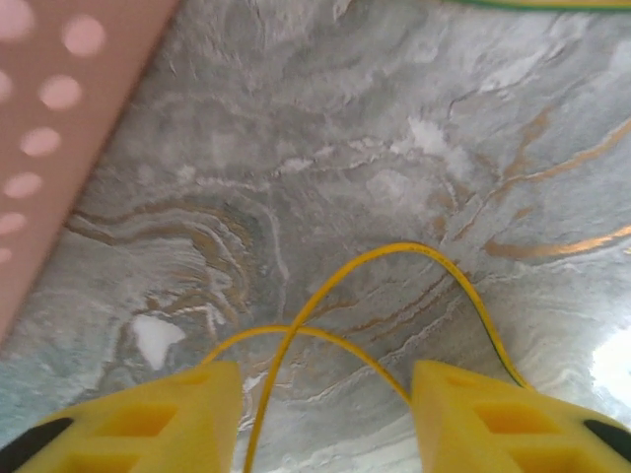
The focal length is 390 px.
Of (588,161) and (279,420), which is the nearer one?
(588,161)

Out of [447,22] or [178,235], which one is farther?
[178,235]

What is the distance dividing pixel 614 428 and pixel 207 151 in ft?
0.339

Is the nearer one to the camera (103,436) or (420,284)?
(103,436)

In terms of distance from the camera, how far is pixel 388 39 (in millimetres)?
81

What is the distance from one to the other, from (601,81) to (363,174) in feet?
0.157

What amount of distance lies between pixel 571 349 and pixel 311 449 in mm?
75

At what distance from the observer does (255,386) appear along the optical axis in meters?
0.115

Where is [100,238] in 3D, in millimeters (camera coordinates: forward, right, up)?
(126, -72, -1)

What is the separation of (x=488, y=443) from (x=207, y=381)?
0.172 feet

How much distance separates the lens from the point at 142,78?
10.6 centimetres

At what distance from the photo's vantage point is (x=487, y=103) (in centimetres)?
7.7

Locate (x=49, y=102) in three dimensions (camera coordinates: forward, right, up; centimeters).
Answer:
(8.7, -6.1, 3.0)

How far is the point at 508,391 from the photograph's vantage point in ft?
0.241

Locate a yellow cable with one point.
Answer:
(413,247)

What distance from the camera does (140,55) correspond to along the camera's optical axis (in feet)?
0.321

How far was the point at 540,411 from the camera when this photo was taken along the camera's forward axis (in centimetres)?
6.7

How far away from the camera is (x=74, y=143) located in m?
0.103
